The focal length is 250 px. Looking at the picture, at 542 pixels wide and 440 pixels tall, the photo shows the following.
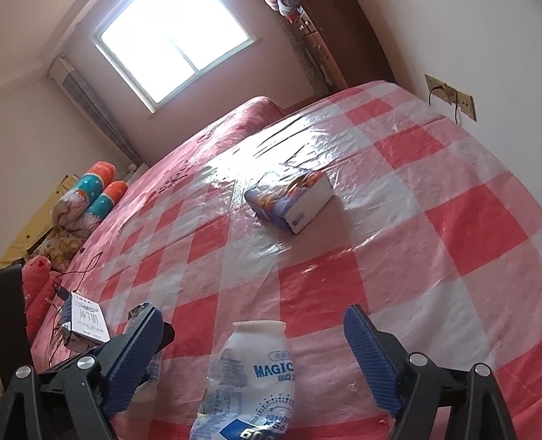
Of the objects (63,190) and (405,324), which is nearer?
(405,324)

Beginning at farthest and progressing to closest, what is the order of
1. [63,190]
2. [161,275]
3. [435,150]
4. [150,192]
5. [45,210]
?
[63,190]
[45,210]
[150,192]
[161,275]
[435,150]

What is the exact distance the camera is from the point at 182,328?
7.60 inches

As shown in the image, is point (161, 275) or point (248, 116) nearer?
point (161, 275)

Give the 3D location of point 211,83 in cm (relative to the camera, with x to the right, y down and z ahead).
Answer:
(-59.0, -143.6, 231.6)

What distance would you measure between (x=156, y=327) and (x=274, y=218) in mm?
135

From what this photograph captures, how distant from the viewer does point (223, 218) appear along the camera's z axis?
28.6cm

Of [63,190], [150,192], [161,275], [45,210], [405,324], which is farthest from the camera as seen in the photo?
[63,190]

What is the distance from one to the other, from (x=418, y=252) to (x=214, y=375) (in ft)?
0.467

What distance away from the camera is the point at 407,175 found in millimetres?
180

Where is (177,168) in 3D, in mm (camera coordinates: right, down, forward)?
(-450, -258, 1154)

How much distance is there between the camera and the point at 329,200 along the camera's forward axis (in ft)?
0.689

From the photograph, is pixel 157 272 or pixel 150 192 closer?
pixel 157 272

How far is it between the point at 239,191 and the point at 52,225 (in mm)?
2385

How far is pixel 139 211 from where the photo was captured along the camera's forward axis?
1.727 feet

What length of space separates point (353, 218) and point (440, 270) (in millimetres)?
79

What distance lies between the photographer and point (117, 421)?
143 millimetres

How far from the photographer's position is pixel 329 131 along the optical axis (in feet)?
0.992

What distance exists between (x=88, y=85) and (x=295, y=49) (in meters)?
2.448

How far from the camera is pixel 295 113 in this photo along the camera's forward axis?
1.360ft

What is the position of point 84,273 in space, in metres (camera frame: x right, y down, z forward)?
(-0.926, 0.249, 0.988)

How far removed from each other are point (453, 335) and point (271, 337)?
0.316 ft

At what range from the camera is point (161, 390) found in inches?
6.03
